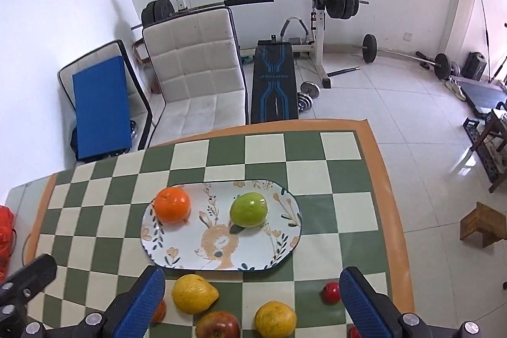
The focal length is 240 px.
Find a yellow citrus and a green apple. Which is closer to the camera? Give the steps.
Yellow citrus: at (275, 320), depth ≈ 29.2 cm
Green apple: at (248, 209), depth ≈ 36.8 cm
Comparison: 29.2 < 36.8
Closer to the camera: yellow citrus
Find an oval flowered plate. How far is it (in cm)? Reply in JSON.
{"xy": [174, 245], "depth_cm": 40.3}
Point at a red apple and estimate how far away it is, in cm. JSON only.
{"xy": [218, 330], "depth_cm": 29.1}
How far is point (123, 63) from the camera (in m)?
0.822
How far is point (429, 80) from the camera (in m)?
1.643
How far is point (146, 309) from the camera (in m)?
0.088
